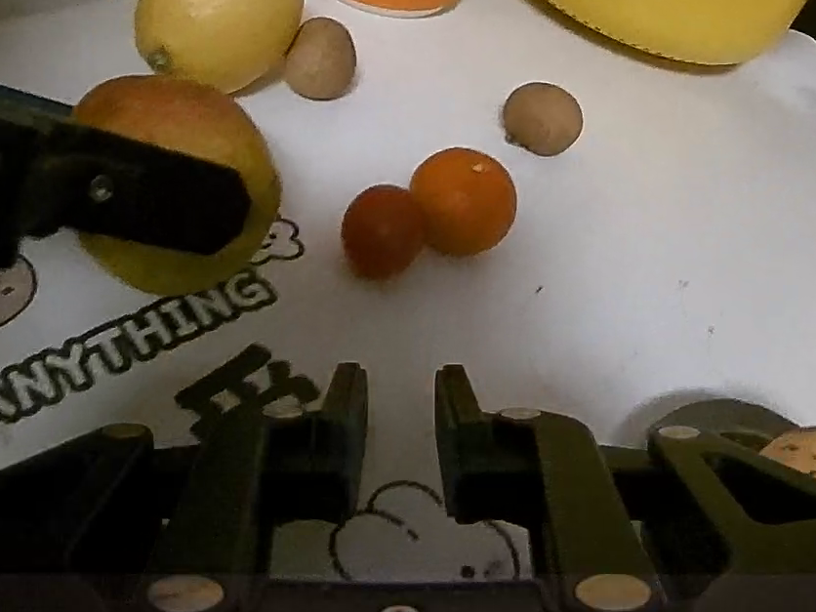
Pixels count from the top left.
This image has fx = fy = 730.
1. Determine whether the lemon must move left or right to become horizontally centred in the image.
right
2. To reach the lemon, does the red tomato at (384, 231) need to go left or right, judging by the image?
left
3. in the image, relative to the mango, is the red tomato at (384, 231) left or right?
right
